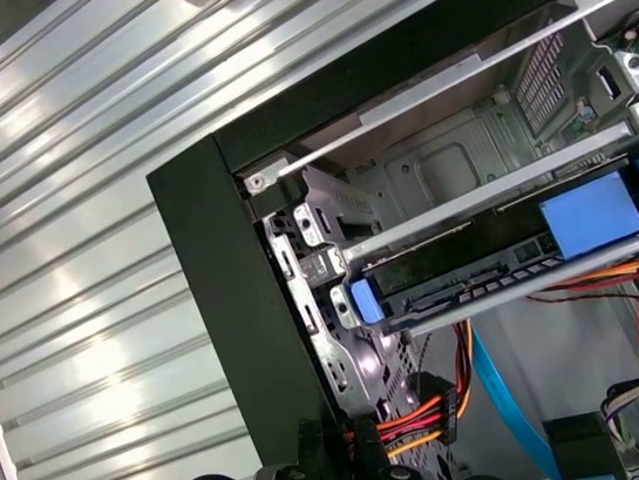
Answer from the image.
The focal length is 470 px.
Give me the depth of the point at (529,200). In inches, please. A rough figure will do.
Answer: 6 in
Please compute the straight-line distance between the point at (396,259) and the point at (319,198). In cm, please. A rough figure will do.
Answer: 4 cm
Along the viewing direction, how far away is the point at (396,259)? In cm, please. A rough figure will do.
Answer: 18 cm
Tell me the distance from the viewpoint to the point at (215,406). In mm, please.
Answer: 374 mm
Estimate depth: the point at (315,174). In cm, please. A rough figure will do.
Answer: 21 cm
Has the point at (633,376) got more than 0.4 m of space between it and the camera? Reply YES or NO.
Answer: NO
